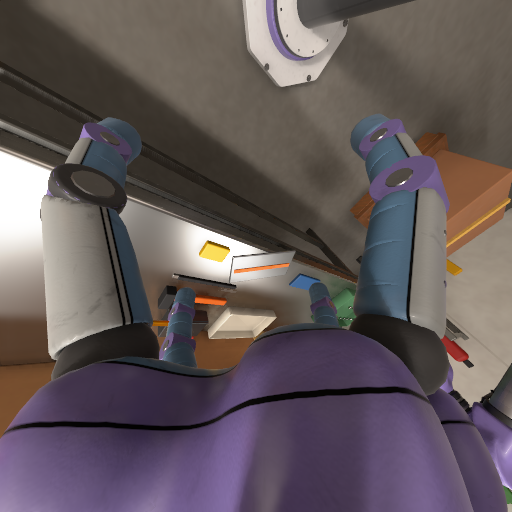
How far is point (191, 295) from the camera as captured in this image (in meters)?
0.209

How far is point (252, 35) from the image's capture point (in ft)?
2.666

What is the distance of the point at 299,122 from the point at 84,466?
1.455m

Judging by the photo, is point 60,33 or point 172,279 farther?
point 60,33

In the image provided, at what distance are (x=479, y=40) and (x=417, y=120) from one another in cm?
45.5

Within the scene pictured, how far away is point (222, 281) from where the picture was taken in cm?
61.0

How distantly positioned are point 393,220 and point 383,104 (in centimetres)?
177.4

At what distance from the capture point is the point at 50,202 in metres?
0.060

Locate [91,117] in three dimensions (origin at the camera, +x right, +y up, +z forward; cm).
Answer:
(-58.2, 49.0, 65.6)

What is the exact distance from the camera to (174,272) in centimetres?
51.4

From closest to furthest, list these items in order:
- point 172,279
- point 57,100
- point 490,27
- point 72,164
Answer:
point 72,164 < point 172,279 < point 57,100 < point 490,27

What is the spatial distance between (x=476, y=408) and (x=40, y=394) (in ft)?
2.075

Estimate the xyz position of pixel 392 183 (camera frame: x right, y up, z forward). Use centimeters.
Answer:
(5.3, 2.8, 7.2)

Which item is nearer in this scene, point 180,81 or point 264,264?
point 264,264

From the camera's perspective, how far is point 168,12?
728mm

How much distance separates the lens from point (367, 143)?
0.326 ft

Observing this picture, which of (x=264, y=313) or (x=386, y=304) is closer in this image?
(x=386, y=304)

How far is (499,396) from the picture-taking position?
34.6 cm

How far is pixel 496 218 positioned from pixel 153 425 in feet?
8.830

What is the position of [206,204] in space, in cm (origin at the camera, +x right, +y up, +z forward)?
(-35.1, 36.5, 131.6)

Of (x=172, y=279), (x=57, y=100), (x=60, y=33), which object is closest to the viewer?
(x=172, y=279)

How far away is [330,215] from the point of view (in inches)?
72.02

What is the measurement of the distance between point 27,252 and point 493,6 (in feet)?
8.057
